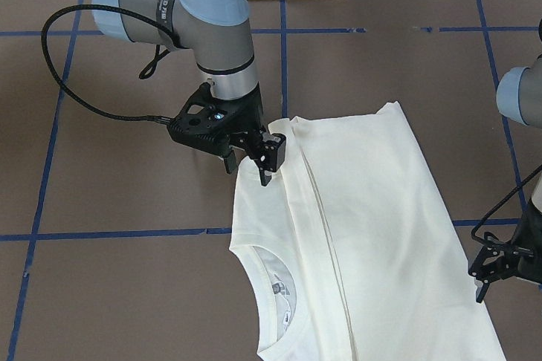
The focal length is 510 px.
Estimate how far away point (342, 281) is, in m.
0.80
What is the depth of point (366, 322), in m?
0.77
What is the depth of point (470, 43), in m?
1.01
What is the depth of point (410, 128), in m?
0.91
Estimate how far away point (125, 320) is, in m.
0.77
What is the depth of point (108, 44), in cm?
96.9
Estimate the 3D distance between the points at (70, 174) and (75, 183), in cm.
1.7
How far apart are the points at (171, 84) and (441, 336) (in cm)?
62.7
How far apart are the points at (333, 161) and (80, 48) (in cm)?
52.6
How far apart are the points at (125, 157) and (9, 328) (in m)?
0.30
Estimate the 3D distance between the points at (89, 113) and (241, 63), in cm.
40.3
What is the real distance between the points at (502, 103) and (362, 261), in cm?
31.7
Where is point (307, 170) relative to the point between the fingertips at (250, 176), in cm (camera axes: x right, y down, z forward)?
9.1, -0.9, 3.4
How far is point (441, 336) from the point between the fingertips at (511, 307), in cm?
11.2
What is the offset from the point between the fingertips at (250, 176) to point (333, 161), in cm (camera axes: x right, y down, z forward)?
13.4, -2.4, 5.2
